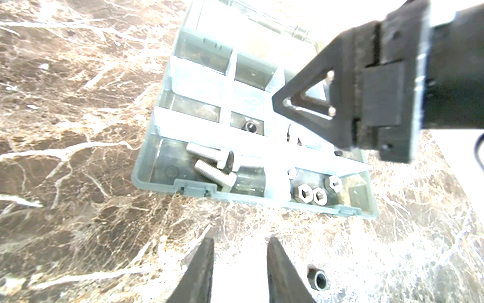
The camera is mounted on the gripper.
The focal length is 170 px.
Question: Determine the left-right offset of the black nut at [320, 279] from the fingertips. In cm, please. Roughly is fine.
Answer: right by 10

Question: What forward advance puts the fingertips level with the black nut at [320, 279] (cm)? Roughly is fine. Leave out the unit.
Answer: 6

